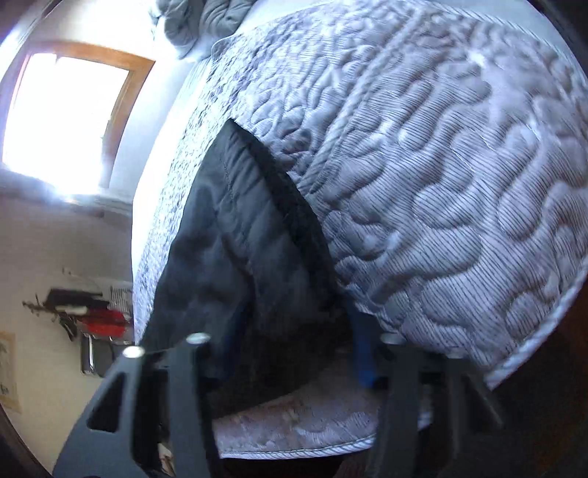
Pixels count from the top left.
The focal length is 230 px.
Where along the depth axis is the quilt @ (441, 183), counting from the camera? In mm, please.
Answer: 87mm
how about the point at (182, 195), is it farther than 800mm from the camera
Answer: no
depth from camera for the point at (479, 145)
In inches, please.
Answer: 2.8in
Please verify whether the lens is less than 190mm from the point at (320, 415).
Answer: yes
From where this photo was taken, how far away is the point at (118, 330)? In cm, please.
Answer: 168.5cm
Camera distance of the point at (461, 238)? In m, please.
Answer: 0.078m
